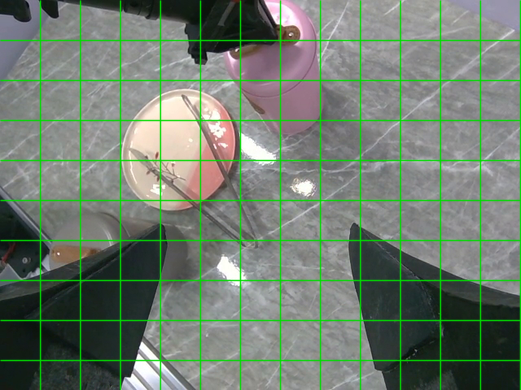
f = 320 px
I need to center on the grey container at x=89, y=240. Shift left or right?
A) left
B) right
A)
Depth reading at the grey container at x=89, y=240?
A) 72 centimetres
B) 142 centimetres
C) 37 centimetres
C)
